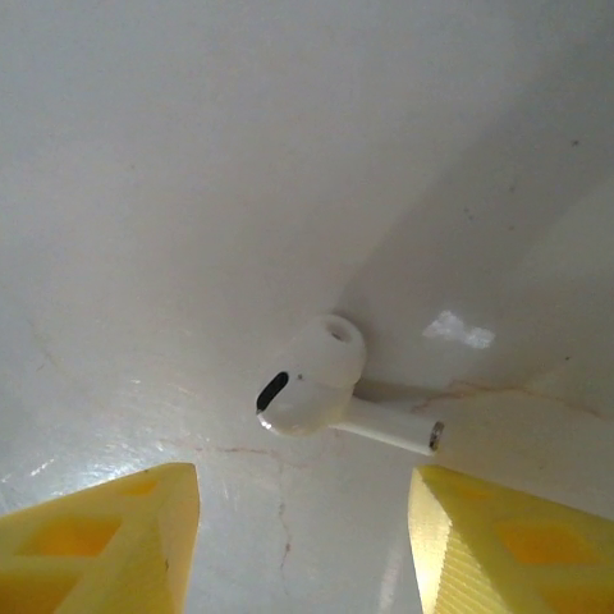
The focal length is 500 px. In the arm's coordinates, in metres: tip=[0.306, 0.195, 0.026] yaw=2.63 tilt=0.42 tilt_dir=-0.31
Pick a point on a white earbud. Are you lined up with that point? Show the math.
White earbud: pixel (306, 397)
Spot straight below the gripper: (327, 441)
Offset right in the picture ≈ -0.001 m
Offset up in the picture ≈ 0.020 m
Picture right, in the arm's axes = (cos(yaw), sin(yaw)) = (cos(2.63), sin(2.63)) = (-0.872, 0.490)
Picture up, in the arm's axes = (-sin(yaw), cos(yaw)) = (-0.490, -0.872)
Move = offset right × picture right + offset up × picture up = -0.001 × (-0.872, 0.490) + 0.020 × (-0.490, -0.872) = (-0.009, -0.018) m
New position = tip + move = (0.306, 0.195) + (-0.009, -0.018) = (0.297, 0.177) m
Length of the move = √((-0.009)² + (-0.018)²) = 0.02012 m
Lined up (within 0.02 m)? 0.02012 ≥ 0.02, so no
